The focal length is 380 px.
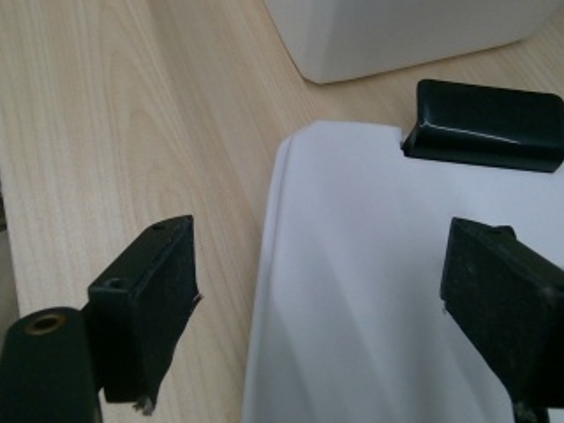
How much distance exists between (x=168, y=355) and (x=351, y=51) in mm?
169

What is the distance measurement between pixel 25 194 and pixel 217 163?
9.4 centimetres

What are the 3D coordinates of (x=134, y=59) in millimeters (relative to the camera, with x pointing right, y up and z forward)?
(-85, 88, 221)

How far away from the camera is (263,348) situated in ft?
0.45

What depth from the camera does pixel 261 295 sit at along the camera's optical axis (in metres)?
0.15

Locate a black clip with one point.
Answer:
(487, 124)

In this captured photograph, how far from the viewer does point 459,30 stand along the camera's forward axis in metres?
0.21

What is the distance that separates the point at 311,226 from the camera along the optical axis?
157 millimetres

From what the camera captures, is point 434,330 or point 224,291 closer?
point 434,330

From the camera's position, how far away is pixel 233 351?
0.16 metres

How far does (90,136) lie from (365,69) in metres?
0.15

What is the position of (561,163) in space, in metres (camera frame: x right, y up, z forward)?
(0.122, 0.021, 0.167)

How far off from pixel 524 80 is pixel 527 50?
27mm

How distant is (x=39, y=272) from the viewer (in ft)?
0.56

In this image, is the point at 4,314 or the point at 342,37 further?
the point at 4,314

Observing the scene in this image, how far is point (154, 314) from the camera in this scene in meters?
0.08

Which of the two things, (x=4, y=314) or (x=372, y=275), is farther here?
(x=4, y=314)

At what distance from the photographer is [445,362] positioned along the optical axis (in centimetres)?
13.9
